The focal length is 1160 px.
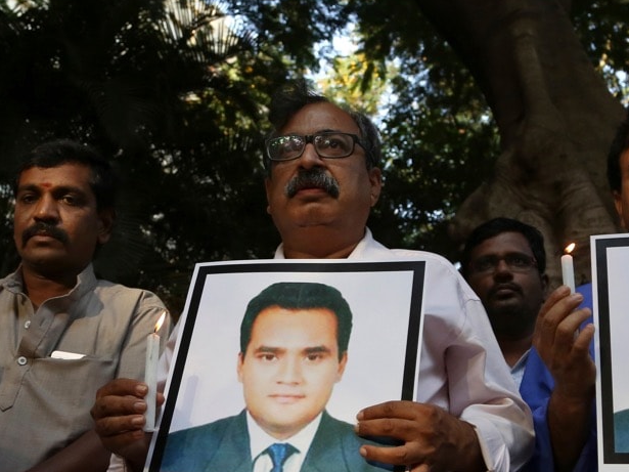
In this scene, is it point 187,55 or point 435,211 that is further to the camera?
point 435,211

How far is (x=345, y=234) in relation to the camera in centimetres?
281

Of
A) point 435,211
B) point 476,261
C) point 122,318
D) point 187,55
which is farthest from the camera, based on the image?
point 435,211

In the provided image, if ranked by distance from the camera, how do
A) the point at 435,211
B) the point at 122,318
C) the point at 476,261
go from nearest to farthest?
the point at 122,318 → the point at 476,261 → the point at 435,211

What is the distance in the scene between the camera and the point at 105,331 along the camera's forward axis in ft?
10.2

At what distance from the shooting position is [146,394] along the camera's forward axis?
2.38 metres

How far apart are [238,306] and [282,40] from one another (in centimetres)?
888

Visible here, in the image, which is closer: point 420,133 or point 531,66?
point 531,66

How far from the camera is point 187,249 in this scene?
905cm

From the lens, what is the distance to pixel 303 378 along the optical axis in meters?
2.45

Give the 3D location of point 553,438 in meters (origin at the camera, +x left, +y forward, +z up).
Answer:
(-0.52, 2.50, -0.44)

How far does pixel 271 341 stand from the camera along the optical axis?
2.50 meters

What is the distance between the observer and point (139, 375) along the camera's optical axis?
2987 mm

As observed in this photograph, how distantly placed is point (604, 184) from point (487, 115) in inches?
261

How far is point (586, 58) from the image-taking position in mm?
7452

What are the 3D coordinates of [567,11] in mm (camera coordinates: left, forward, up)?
(-1732, 7998, 1534)

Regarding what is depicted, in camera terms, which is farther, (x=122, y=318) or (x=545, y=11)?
(x=545, y=11)

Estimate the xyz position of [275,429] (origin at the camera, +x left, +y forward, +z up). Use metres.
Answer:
(0.08, 2.38, -0.40)

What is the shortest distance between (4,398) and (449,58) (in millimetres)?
9184

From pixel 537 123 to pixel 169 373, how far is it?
4.74 m

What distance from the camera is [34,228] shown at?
3.20 m

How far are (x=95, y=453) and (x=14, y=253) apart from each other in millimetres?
5474

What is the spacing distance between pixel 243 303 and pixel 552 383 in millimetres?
722
